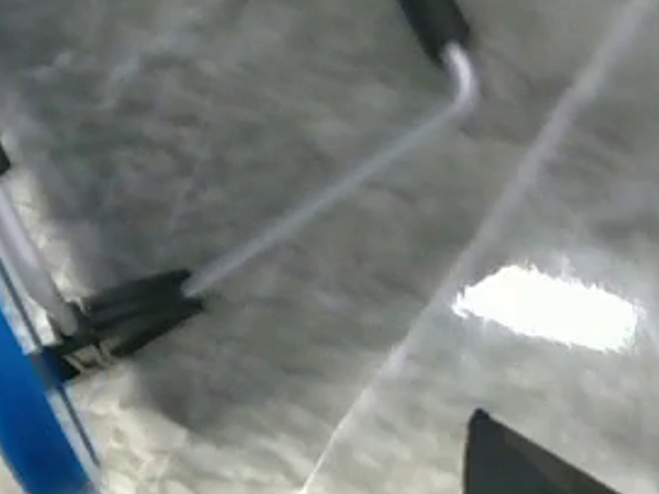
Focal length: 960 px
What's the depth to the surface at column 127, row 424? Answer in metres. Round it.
Maybe 0.29 metres.
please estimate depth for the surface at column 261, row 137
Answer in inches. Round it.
The depth is 10 inches.
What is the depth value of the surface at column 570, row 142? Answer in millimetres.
206 millimetres or so.
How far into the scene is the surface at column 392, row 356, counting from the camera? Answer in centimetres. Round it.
Roughly 24 centimetres.
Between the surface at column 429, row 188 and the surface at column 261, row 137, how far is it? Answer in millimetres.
48 millimetres
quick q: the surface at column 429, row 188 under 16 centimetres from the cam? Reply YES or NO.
NO
